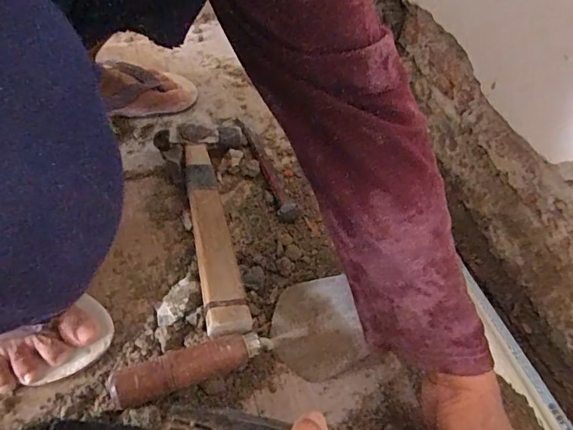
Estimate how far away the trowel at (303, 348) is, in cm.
42.0
